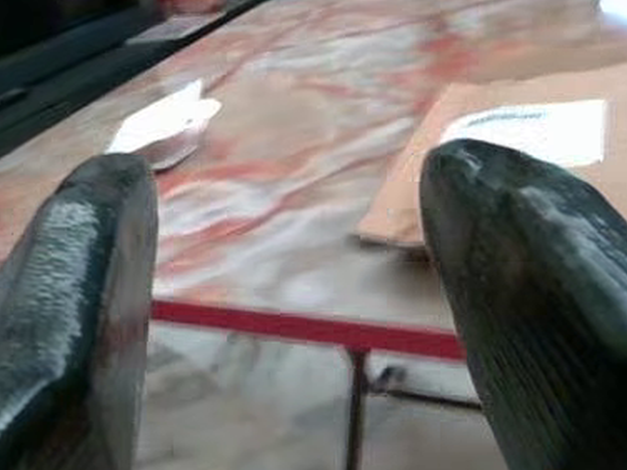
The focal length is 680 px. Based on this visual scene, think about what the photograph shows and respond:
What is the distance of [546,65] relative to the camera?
568 mm

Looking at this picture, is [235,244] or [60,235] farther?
[235,244]

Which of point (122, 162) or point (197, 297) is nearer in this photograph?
point (122, 162)

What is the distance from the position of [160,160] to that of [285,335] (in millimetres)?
242

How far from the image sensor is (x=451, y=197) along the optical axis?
90 millimetres

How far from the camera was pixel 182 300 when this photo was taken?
352 millimetres

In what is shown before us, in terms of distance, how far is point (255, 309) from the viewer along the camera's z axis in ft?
1.100

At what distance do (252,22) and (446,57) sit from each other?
43.9 centimetres

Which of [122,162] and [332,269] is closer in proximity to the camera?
[122,162]

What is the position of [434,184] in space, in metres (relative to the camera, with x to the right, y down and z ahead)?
(0.016, -0.007, 0.096)

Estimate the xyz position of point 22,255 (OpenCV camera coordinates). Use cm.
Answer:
(-2.8, 0.2, 6.2)

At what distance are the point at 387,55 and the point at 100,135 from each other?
0.986ft

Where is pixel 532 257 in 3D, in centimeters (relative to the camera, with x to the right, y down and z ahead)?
(2.1, 0.2, 7.0)

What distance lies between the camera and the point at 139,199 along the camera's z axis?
7.9cm

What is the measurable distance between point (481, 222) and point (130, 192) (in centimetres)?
4.0

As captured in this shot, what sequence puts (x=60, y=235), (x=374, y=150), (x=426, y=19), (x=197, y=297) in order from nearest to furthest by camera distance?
(x=60, y=235), (x=197, y=297), (x=374, y=150), (x=426, y=19)

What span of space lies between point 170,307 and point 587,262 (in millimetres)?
310

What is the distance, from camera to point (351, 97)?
1.970 ft

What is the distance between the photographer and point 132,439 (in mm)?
71

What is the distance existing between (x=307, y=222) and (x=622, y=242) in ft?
1.115

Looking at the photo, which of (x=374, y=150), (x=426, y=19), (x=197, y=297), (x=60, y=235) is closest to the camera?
(x=60, y=235)

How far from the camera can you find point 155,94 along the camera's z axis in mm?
736

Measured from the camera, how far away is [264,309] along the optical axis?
33.4 cm
